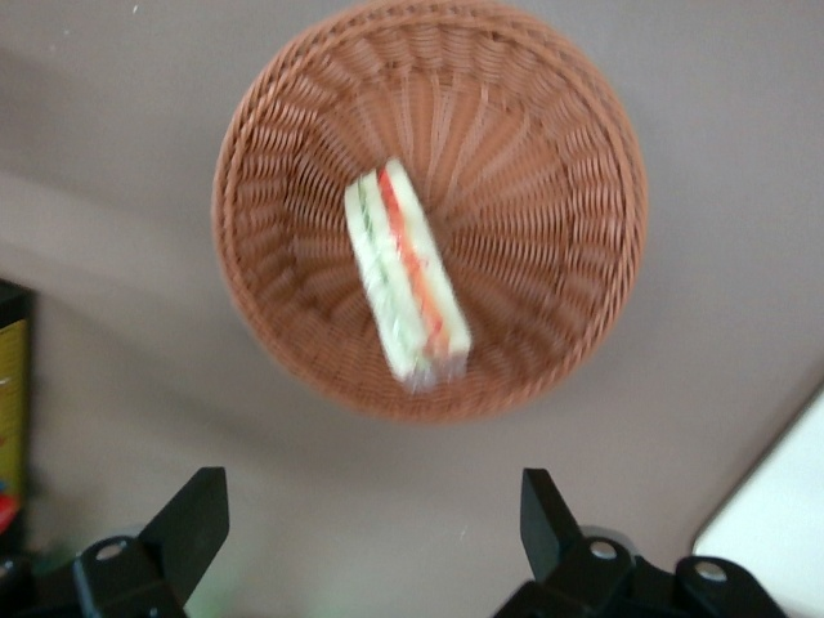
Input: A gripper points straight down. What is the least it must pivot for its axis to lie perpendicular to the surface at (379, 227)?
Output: 50 degrees
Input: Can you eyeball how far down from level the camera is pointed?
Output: 68 degrees
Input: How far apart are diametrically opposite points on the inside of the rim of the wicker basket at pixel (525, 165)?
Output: 274 mm
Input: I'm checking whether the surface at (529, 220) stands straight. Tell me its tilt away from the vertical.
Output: 88 degrees
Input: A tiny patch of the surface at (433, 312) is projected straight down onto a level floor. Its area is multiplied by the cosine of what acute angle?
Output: 48 degrees
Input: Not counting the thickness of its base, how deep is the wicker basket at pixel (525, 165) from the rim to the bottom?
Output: 46 mm
